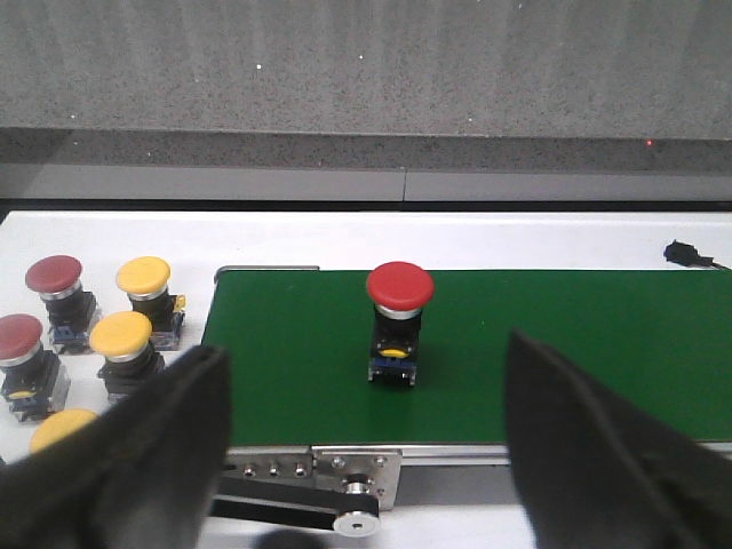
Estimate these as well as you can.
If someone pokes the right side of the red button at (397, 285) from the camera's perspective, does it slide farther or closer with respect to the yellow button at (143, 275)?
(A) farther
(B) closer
(B) closer
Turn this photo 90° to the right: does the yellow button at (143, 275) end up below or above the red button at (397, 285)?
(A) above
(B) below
(A) above
